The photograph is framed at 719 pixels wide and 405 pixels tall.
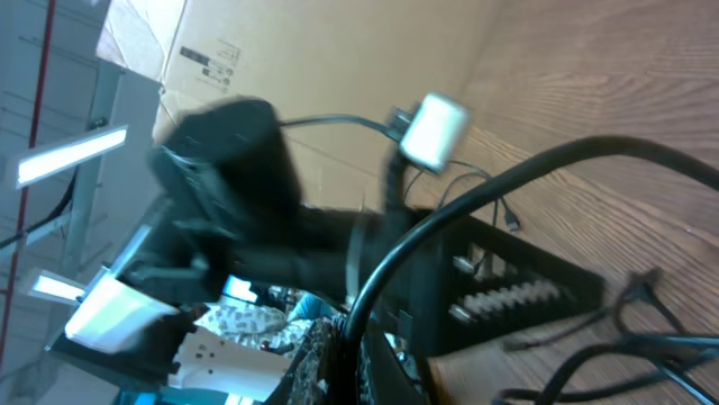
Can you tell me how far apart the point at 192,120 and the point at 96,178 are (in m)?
4.311

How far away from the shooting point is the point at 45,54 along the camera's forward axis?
10.285ft

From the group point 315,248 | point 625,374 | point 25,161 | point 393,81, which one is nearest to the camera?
point 315,248

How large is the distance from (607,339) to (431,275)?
10.27 inches

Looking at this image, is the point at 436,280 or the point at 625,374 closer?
the point at 436,280

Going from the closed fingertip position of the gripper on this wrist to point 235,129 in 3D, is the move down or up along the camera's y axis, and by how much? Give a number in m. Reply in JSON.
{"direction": "up", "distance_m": 0.069}

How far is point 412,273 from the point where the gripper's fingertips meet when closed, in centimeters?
6.7

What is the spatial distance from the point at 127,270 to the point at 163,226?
39 millimetres

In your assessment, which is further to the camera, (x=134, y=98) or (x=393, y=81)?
(x=134, y=98)

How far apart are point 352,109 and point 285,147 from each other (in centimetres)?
72.1

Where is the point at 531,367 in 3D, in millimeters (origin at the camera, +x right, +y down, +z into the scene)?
(183, 173, 377)

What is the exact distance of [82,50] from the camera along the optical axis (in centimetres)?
315.7

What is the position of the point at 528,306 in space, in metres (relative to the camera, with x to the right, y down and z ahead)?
(0.075, 0.046, 0.157)

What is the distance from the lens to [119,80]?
3406mm

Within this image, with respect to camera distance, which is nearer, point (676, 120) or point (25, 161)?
point (676, 120)

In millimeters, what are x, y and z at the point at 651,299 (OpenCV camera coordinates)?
(239, 80, 293)

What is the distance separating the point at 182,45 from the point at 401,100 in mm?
523

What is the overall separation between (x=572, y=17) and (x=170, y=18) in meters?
0.806

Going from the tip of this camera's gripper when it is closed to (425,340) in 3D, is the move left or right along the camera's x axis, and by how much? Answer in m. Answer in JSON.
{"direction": "right", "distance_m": 0.029}

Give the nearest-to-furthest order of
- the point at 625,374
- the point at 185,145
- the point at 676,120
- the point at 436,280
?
the point at 436,280 → the point at 185,145 → the point at 625,374 → the point at 676,120

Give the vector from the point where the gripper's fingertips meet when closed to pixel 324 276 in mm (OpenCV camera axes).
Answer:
(-18, 8, 114)

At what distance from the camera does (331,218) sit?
0.715 feet

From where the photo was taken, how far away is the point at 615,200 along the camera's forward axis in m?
0.359

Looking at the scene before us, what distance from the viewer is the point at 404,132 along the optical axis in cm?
20.5

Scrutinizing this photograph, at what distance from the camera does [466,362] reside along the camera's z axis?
18.66 inches

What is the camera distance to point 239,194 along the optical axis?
181 millimetres

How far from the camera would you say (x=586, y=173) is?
405 millimetres
